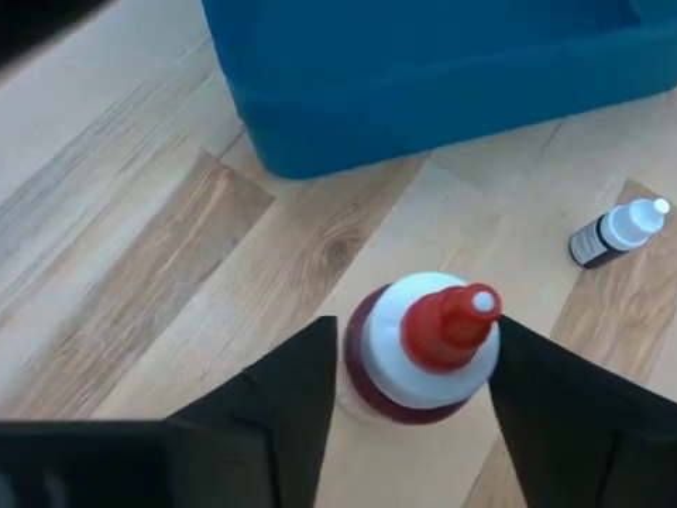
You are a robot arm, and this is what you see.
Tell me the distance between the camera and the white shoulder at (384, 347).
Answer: Approximately 9.5 cm.
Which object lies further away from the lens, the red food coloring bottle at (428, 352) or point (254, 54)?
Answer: Point (254, 54).
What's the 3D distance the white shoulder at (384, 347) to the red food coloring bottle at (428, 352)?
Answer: Approximately 1.0 cm.
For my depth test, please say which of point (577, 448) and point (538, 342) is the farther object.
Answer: Point (538, 342).
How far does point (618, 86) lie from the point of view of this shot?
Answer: Approximately 21.0 cm.
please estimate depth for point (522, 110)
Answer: Approximately 20.4 cm.
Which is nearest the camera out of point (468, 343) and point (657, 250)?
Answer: Point (468, 343).
